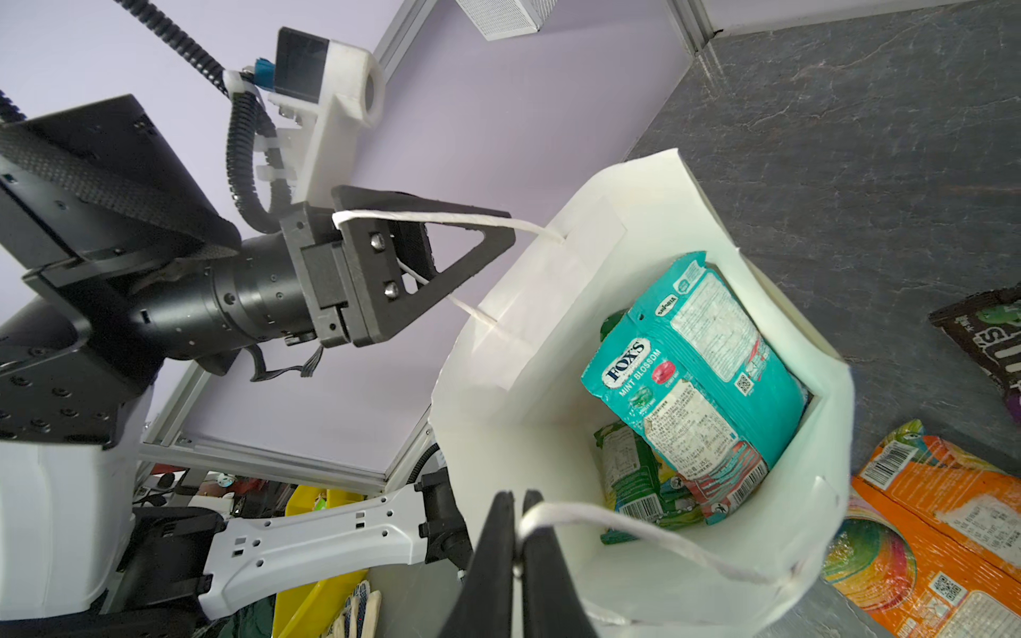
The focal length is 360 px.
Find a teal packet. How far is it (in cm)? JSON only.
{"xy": [686, 370], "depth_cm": 18.9}
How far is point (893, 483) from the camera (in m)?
0.249
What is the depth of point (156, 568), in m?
0.296
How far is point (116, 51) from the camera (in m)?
0.380
